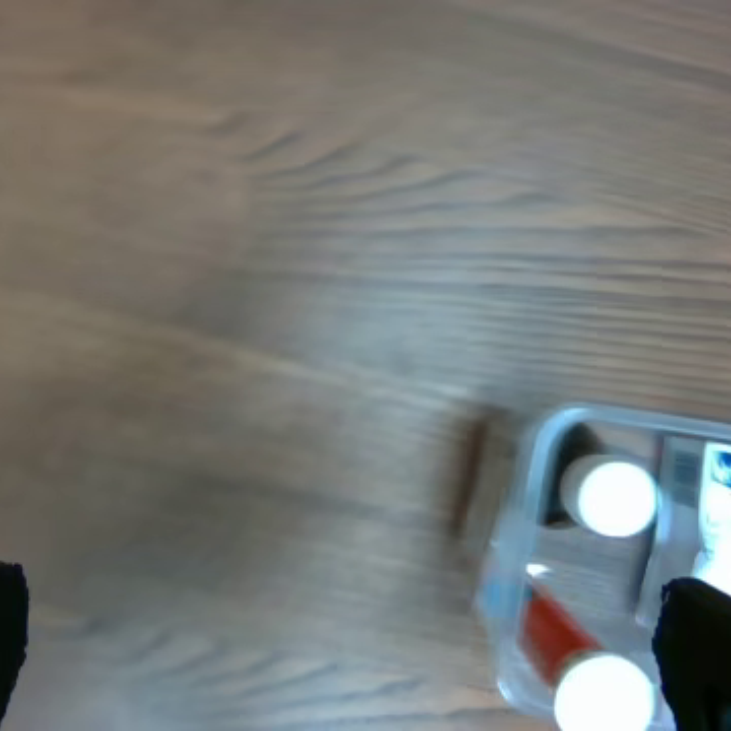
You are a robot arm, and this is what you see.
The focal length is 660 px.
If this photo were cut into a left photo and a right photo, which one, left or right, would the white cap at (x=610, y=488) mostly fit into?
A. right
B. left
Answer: A.
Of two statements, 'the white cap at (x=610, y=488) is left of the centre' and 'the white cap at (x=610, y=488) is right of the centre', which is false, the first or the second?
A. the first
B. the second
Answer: A.
